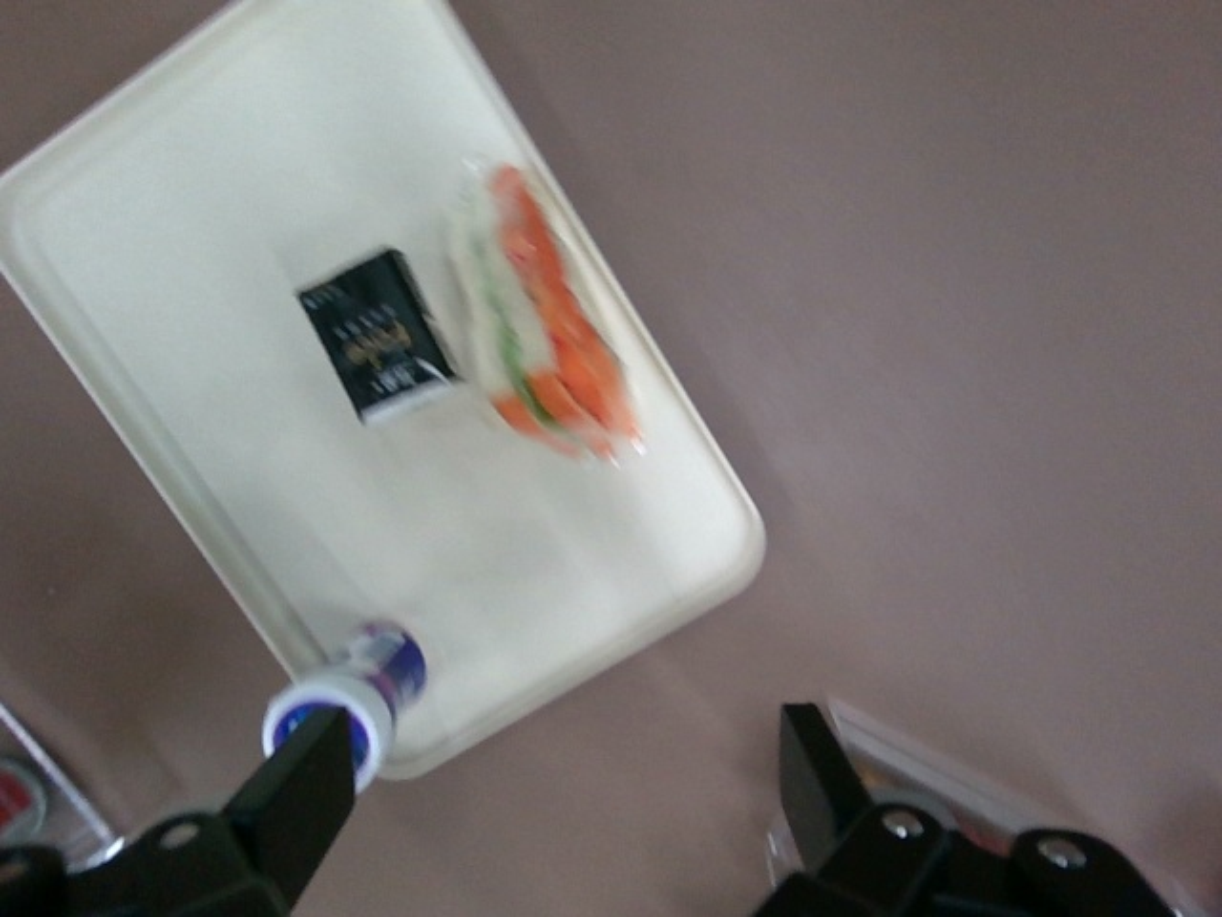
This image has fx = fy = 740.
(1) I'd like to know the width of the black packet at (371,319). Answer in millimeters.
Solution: 53 millimeters
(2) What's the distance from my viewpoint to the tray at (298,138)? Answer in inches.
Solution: 14.6 inches
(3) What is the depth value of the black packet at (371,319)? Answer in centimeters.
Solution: 35.7 centimeters
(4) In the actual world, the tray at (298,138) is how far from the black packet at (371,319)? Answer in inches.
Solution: 4.2 inches
